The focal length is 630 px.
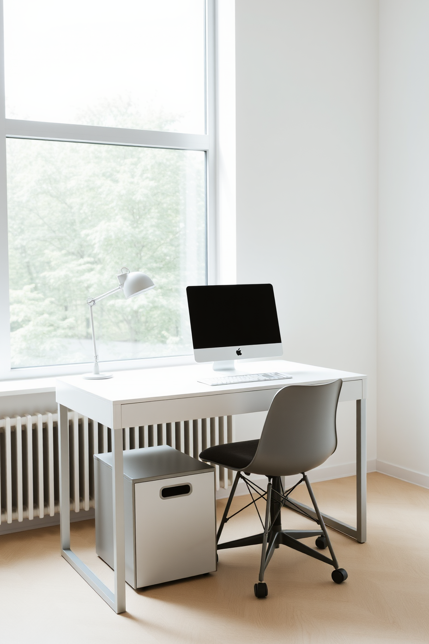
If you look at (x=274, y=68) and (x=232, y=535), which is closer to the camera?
(x=232, y=535)

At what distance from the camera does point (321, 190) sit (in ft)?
12.1

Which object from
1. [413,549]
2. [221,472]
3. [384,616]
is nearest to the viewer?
[384,616]

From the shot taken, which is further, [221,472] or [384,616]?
[221,472]

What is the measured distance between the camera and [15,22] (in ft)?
10.2

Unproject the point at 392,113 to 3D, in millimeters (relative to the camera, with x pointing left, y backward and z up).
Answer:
(-1062, -3767, 1241)

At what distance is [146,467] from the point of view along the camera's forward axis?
8.15 ft

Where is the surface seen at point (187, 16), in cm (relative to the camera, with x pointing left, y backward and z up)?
(15, -355, 171)

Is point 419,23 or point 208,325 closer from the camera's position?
point 208,325

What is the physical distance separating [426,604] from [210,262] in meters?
2.10

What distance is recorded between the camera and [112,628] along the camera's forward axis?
2124 millimetres

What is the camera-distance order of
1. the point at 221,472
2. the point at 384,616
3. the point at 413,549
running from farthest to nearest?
1. the point at 221,472
2. the point at 413,549
3. the point at 384,616

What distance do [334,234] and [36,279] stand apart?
1733mm

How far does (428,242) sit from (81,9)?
7.33 ft

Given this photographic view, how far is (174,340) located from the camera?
359cm

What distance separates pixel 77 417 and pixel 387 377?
76.0 inches

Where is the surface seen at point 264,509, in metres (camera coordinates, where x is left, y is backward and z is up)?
(-0.26, -3.29, -0.98)

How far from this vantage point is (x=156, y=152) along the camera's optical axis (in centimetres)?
350

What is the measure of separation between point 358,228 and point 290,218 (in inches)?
19.7

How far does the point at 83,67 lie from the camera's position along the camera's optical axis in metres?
3.28

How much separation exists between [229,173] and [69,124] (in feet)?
2.93

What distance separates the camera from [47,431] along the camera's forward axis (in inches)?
118

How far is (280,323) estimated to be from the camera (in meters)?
3.59
